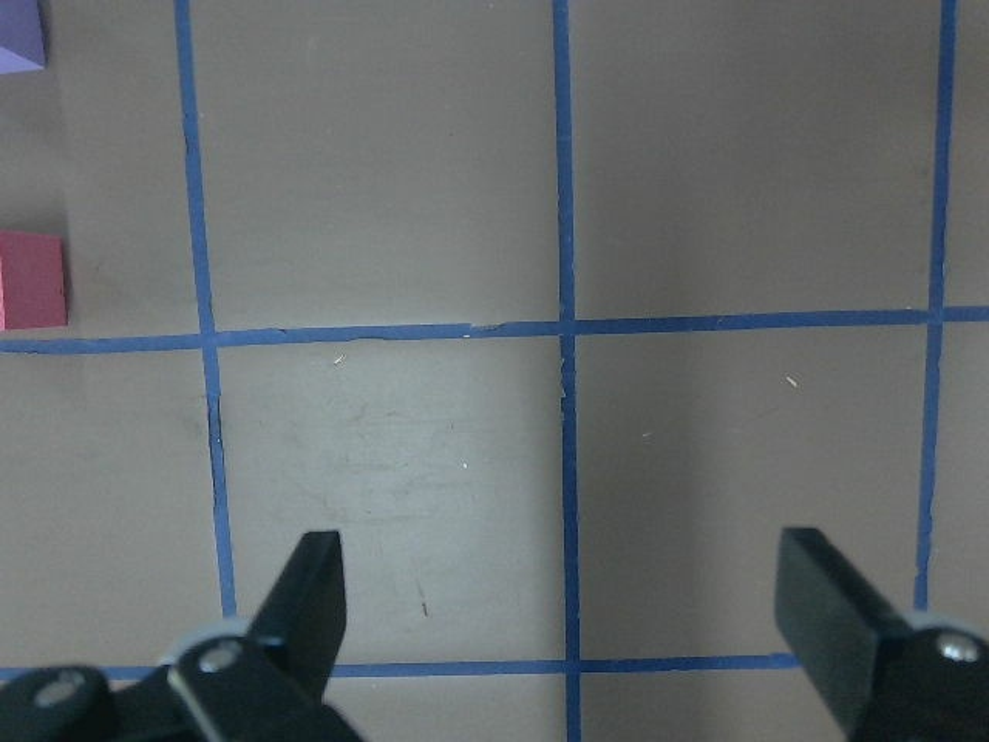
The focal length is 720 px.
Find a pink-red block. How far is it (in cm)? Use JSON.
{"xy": [33, 282], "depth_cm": 45.4}
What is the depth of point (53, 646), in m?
0.516
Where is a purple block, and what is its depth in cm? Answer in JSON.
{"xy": [22, 42], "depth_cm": 44.3}
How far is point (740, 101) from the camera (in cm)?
45.8
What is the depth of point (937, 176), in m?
0.461
